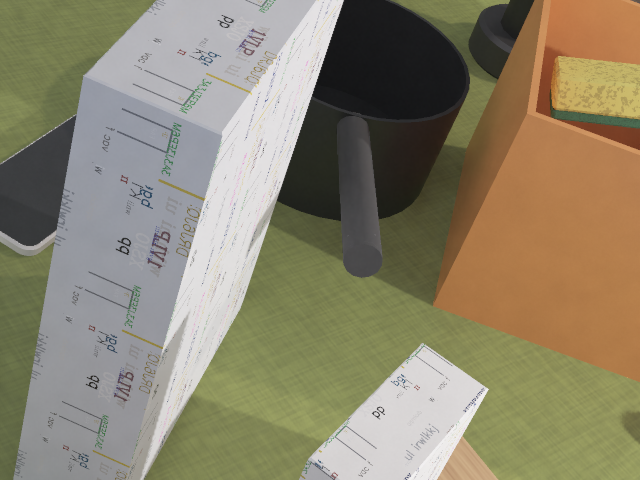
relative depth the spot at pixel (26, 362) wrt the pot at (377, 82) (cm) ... -27
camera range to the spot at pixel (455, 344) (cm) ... 79
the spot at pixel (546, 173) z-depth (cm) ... 72
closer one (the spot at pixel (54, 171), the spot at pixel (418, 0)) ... spot at pixel (54, 171)
